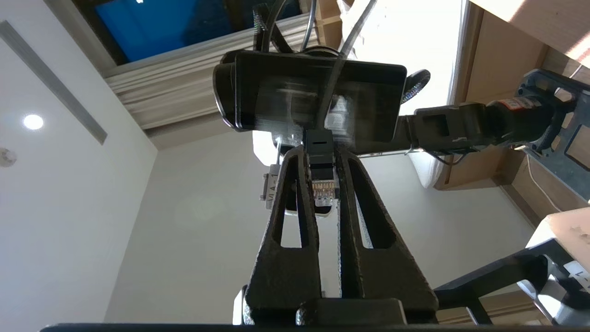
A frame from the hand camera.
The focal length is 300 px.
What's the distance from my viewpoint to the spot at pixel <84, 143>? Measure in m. 2.14m
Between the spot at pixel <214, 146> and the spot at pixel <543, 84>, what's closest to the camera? the spot at pixel <543, 84>
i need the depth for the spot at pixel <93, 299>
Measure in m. 1.90m
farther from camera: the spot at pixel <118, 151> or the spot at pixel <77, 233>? the spot at pixel <118, 151>
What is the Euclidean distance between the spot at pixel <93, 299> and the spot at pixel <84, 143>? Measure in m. 1.07m
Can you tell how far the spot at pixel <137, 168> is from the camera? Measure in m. 2.58m
